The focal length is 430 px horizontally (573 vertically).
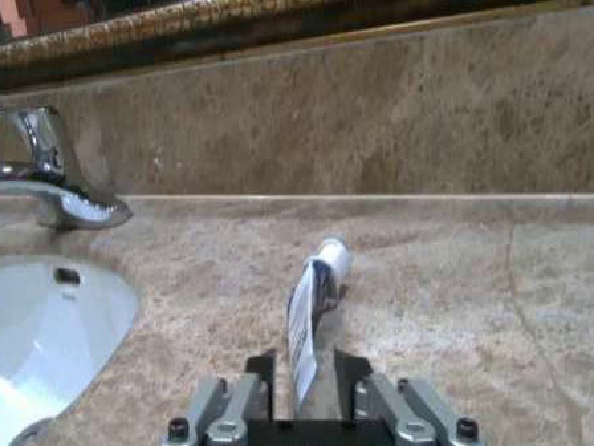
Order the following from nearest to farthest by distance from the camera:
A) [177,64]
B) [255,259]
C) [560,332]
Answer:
[560,332], [255,259], [177,64]

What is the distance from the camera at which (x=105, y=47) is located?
1.774 feet

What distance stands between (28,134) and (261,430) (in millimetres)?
483

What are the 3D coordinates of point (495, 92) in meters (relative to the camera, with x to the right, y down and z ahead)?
(0.182, -0.090, 0.402)

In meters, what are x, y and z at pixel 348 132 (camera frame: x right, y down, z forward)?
(0.054, -0.072, 0.463)

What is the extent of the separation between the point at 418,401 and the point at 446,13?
0.326m

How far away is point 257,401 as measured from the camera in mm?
166

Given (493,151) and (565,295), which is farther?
(493,151)

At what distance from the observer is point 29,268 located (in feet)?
1.543

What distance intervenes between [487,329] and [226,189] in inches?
13.67

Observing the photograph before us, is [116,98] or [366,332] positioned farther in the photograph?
[116,98]

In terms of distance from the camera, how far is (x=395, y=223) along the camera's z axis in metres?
0.414

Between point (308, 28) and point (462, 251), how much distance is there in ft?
0.747

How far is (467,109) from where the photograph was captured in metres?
0.415

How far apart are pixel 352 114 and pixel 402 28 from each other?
3.15 inches

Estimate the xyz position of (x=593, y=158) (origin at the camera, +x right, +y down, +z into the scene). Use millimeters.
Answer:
(263, -43, 388)

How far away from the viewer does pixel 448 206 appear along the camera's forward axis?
423 millimetres

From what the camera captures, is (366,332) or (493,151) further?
(493,151)

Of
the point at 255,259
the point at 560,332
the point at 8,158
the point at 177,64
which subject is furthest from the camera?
the point at 8,158

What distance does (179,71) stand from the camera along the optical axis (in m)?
0.516

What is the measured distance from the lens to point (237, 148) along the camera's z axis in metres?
0.516

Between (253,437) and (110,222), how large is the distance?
0.447 meters

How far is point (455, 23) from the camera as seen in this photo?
1.311ft
